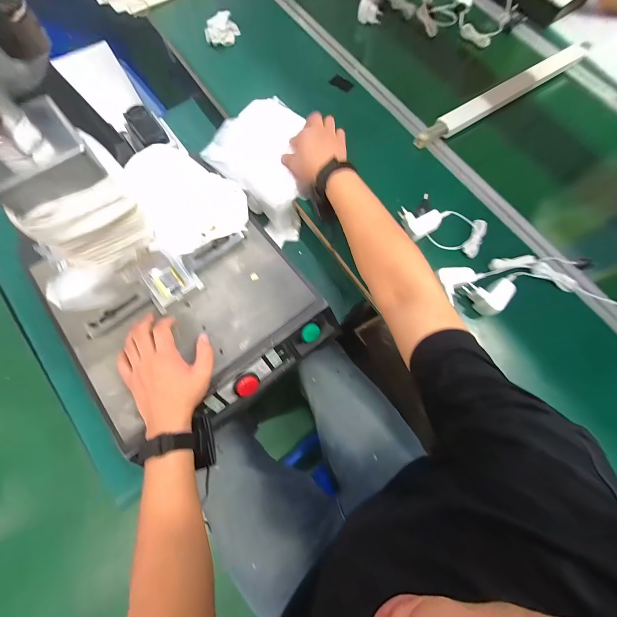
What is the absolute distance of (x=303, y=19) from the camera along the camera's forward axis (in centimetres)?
70.4

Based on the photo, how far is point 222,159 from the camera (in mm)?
567

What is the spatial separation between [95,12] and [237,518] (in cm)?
183.1

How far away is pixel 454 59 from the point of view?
74.6 centimetres

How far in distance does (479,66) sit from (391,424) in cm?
93.1

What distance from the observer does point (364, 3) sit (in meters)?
0.689

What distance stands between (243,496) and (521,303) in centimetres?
61.5

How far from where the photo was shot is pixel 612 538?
0.161 m

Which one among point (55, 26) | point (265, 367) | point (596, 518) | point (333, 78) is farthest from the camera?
point (55, 26)

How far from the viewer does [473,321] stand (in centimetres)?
47.1

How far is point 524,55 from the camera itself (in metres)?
0.718

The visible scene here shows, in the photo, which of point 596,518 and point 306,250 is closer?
point 596,518

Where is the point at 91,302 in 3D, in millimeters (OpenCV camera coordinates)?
(-237, -7, 304)

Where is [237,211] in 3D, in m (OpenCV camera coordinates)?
(-0.131, -0.177, 0.510)

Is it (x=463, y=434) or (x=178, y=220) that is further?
(x=178, y=220)

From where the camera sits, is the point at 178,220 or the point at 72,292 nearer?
the point at 72,292

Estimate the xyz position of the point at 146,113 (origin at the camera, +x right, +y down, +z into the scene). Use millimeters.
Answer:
(-302, -362, 518)

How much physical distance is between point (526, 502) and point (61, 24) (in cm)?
185.0

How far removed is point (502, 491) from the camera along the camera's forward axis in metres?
0.198

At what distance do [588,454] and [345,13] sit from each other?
1.057 m

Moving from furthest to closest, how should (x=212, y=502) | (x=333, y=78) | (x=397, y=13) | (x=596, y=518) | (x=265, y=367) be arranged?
(x=397, y=13) > (x=333, y=78) > (x=212, y=502) > (x=265, y=367) > (x=596, y=518)

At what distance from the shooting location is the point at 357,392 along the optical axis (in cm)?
59.8

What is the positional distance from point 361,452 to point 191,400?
34.0cm
